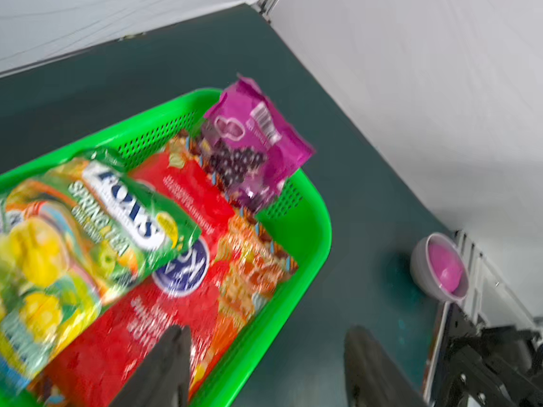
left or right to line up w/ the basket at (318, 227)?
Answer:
Right
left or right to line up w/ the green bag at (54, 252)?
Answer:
Left
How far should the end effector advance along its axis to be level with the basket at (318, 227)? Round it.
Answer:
About 29 centimetres
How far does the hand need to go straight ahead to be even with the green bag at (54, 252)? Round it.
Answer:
About 12 centimetres
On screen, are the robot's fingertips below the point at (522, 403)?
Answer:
No
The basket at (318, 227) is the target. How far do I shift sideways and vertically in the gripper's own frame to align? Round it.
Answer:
Right by 7 centimetres, down by 18 centimetres
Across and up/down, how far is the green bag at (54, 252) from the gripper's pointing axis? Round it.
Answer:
Left by 16 centimetres, down by 7 centimetres
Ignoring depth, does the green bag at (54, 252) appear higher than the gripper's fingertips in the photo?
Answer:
Yes
